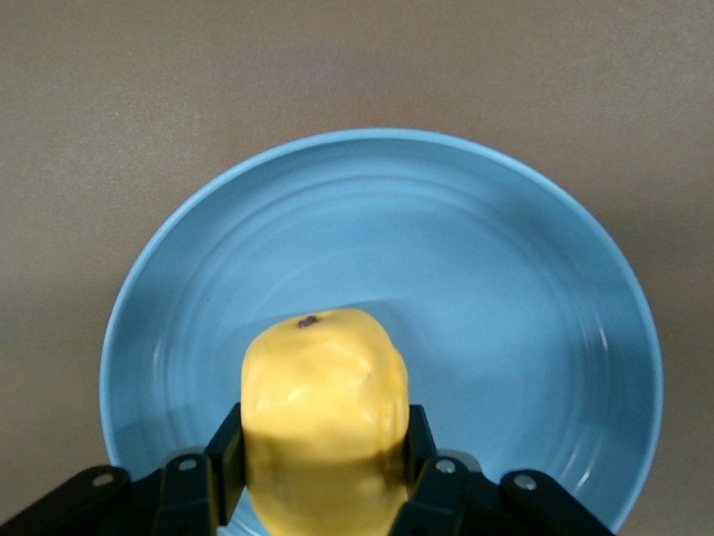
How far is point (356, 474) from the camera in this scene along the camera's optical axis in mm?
128

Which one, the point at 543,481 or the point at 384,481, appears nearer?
the point at 543,481

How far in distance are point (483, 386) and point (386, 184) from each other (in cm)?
8.7

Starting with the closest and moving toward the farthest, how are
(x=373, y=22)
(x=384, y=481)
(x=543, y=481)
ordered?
(x=543, y=481)
(x=384, y=481)
(x=373, y=22)

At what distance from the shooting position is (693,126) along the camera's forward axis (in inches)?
6.12

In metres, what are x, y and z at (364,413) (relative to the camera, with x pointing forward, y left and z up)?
(0.127, -0.001, -0.042)

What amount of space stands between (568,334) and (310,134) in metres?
0.121

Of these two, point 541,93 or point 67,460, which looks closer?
point 541,93

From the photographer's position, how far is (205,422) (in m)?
0.172

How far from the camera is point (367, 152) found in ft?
0.468

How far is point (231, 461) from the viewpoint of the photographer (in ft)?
0.429

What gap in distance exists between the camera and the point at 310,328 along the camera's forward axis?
0.446 ft

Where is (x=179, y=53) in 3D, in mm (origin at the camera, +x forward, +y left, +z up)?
(156, 66, 79)

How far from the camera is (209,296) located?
16.4 centimetres

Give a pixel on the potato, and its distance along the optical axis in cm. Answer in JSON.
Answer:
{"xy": [322, 419], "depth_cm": 12.6}

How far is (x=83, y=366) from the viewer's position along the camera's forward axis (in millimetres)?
178

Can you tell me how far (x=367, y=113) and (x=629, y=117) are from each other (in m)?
0.095

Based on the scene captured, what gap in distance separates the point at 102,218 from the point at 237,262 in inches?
2.26
